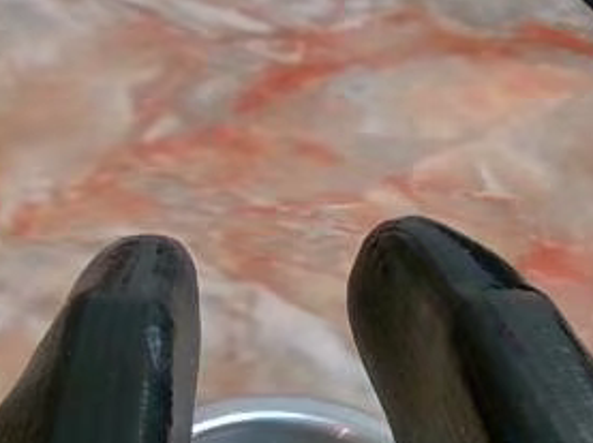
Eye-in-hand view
distance camera to the surface at x=125, y=46 ... 529 millimetres.
farther one between the surface at x=414, y=31 and the surface at x=512, y=185 ... The surface at x=414, y=31.
which farther the surface at x=172, y=5 or the surface at x=118, y=159 ... The surface at x=172, y=5.
the surface at x=320, y=13 depth beyond the surface at x=26, y=189 ... 213 millimetres.
Euclidean distance the surface at x=414, y=31 to the surface at x=125, y=46 ... 208 millimetres.
range the surface at x=512, y=185 to the surface at x=118, y=159 ... 209 millimetres.
